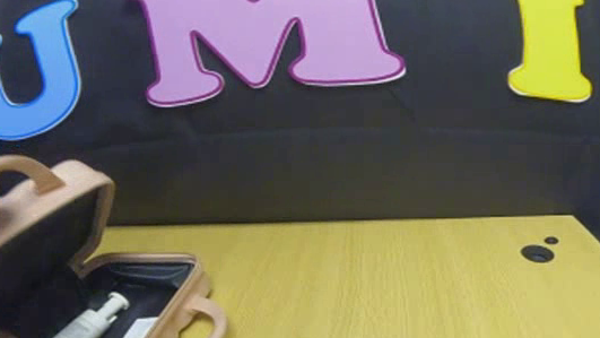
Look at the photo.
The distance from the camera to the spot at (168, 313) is 0.334 metres.
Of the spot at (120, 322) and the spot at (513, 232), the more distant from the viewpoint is the spot at (513, 232).
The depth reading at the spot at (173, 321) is 0.340 metres.
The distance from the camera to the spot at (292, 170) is 0.549 metres.
